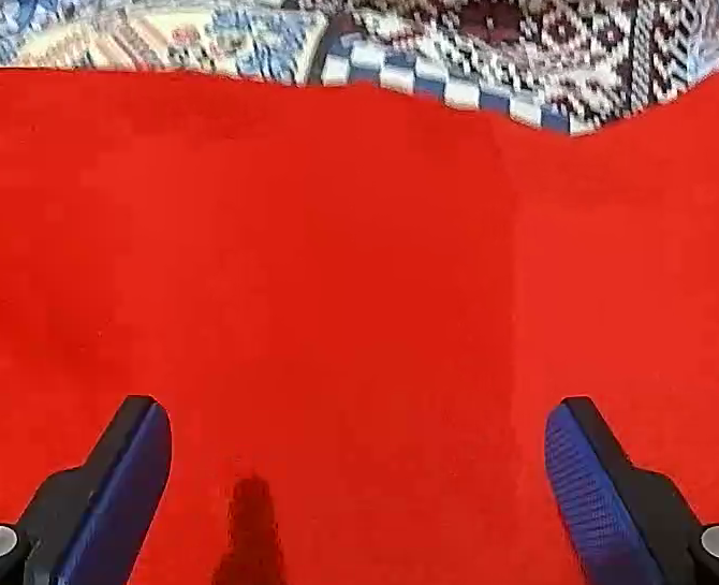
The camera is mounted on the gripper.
In terms of depth, which comes first from the camera: the spot at pixel x=662, y=491 or the spot at pixel x=645, y=404?
Answer: The spot at pixel x=662, y=491.
How much distance separates the camera from the spot at pixel x=597, y=325?
Answer: The spot at pixel x=597, y=325 sits about 18.3 centimeters away.
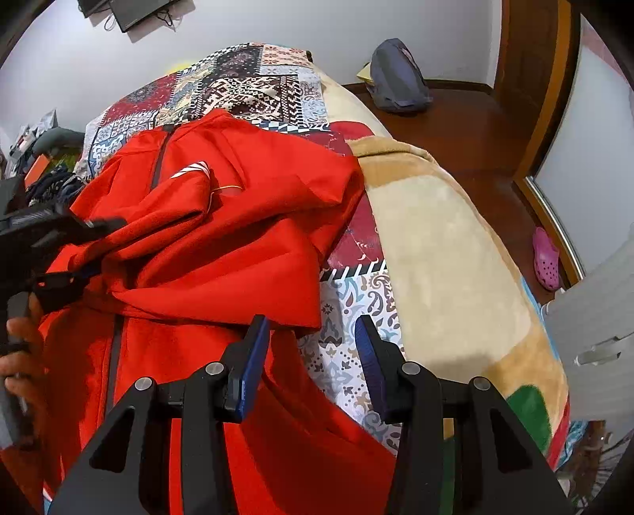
In terms of depth, which comes first from the camera: the spot at pixel x=310, y=146 or the spot at pixel x=442, y=77?
Answer: The spot at pixel x=310, y=146.
How much distance separates the camera from the spot at pixel x=341, y=419?
Answer: The spot at pixel x=341, y=419 sits about 12.2 centimeters away.
